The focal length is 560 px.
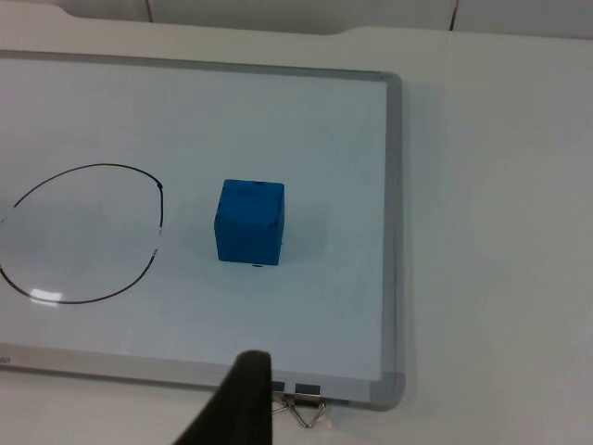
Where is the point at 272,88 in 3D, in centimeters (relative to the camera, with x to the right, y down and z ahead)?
(-2.5, -16.4, 61.9)

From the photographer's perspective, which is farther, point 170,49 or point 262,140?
point 170,49

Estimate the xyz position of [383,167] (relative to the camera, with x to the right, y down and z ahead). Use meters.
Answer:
(0.084, -0.068, 0.539)

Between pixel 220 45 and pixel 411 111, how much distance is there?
0.25m

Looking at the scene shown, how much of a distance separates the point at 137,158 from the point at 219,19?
0.29 metres

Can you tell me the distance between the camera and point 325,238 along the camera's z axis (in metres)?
0.48

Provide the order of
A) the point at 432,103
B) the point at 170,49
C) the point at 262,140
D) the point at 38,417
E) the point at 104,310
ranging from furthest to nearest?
1. the point at 170,49
2. the point at 432,103
3. the point at 262,140
4. the point at 104,310
5. the point at 38,417

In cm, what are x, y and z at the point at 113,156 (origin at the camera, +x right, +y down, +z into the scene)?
(-17.7, -8.0, 55.3)

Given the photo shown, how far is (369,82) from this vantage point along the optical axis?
62.4 cm

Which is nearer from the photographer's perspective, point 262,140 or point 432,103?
point 262,140

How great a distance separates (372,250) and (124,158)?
259 mm

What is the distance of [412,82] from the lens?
0.64 meters

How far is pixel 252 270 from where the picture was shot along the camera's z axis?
46.2 cm

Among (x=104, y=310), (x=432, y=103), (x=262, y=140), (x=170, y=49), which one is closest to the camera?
(x=104, y=310)

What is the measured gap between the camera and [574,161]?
1.810 feet

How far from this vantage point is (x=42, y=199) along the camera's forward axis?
0.52 meters

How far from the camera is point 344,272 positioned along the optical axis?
18.13 inches

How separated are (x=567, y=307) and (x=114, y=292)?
1.169 feet

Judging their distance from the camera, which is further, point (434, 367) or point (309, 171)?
point (309, 171)

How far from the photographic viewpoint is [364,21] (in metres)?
0.72

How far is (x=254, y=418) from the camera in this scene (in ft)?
0.29

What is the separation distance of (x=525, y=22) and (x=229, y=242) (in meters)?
0.50

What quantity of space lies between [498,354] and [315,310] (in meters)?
0.14
